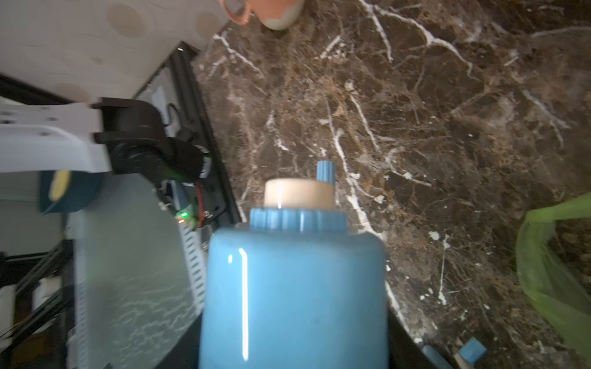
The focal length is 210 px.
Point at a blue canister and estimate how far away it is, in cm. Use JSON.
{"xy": [296, 310], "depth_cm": 5.6}
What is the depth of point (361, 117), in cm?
27.0
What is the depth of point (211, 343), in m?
0.062
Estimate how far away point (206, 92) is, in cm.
41.8
